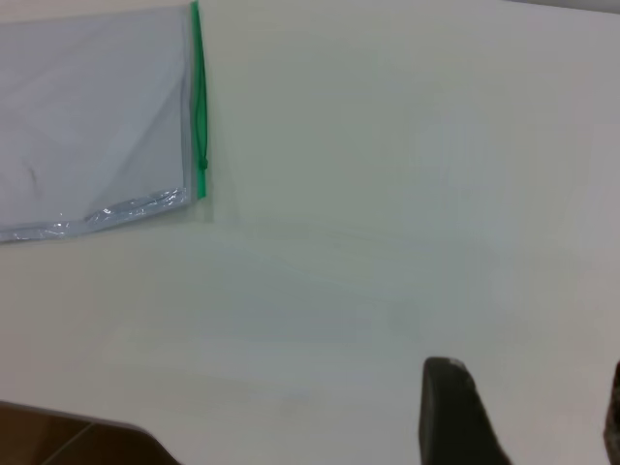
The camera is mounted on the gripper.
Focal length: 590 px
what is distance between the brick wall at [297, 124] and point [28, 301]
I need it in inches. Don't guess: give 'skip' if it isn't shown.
skip
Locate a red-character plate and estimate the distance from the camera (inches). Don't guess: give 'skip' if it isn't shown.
skip
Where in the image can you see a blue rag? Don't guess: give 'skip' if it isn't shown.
skip
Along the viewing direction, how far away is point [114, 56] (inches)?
25.6 inches
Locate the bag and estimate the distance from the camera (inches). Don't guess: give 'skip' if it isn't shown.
[96, 126], 23.6 inches
